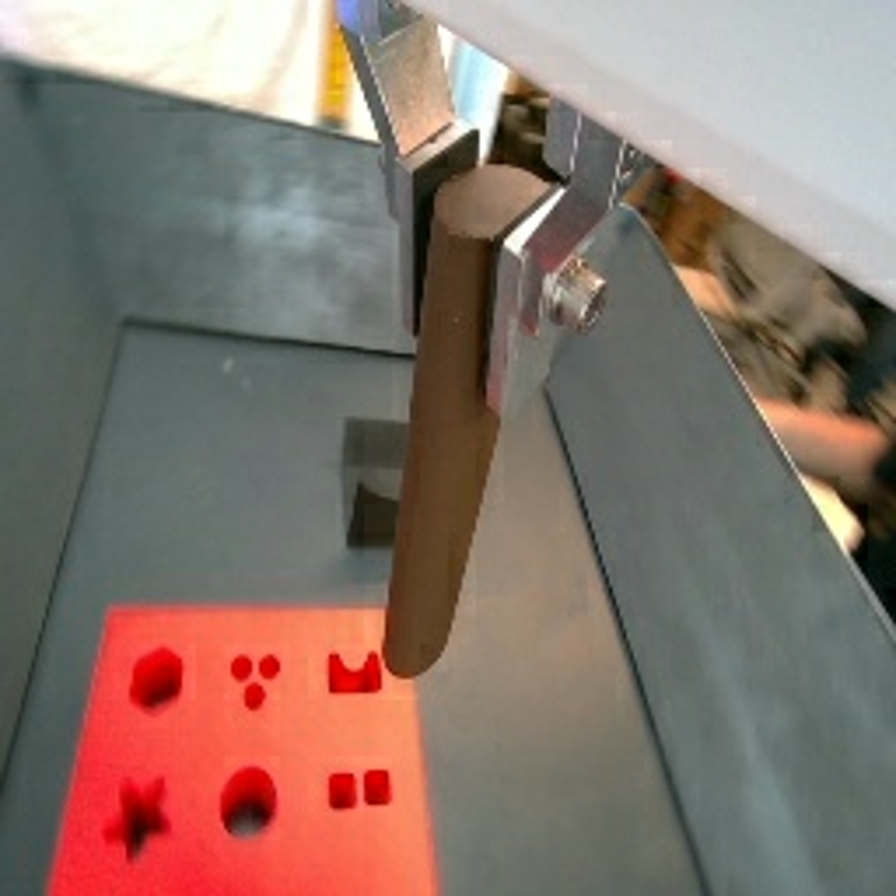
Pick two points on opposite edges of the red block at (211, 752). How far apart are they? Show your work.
Physical size ≈ 22.5 cm
Edge pixels: (82, 752), (418, 752)
Apparent size = 418 − 82 = 336 px
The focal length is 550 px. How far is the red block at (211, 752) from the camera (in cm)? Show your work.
Distance = focal length × physical size / apparent size = 550 × 22.5 / 336 = 36.8 cm
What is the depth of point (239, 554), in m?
0.517
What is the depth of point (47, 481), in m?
0.478
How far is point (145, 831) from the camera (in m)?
0.367
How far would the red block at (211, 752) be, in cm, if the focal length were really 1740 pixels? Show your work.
Distance = focal length × physical size / apparent size = 1740 × 22.5 / 336 = 116.5 cm
